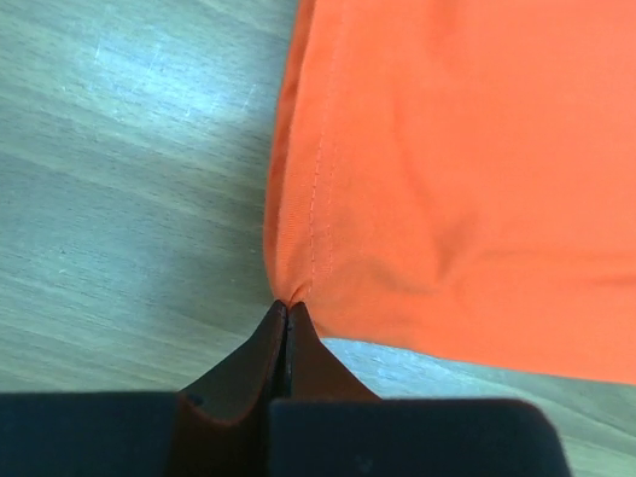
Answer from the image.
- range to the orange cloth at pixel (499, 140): 17.8 cm
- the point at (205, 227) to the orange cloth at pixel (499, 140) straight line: 11.3 cm
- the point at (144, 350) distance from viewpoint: 17.2 cm
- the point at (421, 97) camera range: 17.1 cm
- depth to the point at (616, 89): 18.4 cm
